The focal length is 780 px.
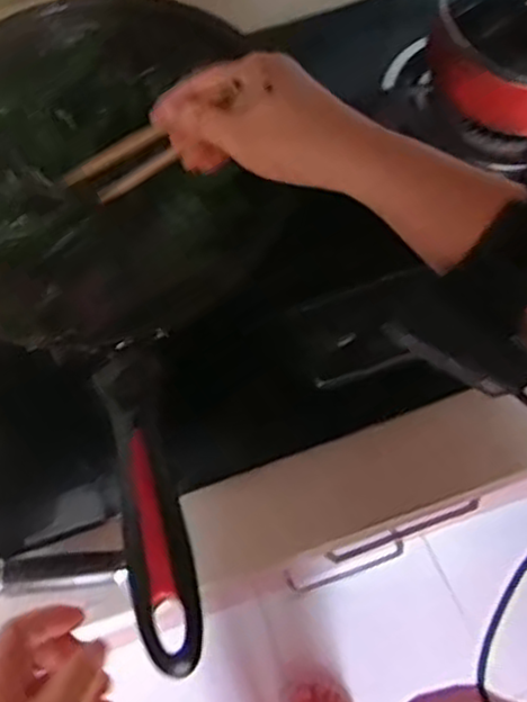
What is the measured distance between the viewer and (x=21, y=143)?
1.904 ft

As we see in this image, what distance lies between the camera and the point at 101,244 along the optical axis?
561 mm

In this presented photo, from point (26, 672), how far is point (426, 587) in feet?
3.58

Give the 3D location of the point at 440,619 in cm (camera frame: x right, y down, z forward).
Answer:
(27.3, 42.0, 141.3)

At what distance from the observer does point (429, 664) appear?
1.43 meters

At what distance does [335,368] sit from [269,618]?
0.79 metres

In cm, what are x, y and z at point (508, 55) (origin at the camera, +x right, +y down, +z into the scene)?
(23.1, -28.2, 74.9)

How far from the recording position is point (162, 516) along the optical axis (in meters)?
0.44

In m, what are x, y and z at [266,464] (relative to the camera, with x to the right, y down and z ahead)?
(-0.001, 0.088, 0.661)

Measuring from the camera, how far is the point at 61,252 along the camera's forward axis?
1.832 feet

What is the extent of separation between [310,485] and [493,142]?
34.8 cm

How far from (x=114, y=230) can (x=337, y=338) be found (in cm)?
19.8

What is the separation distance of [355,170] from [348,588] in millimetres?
1194

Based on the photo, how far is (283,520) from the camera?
0.66 metres

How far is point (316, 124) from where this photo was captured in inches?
15.70

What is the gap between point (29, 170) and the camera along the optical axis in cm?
57.8

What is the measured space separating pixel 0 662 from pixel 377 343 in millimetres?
360

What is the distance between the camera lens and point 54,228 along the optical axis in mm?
563
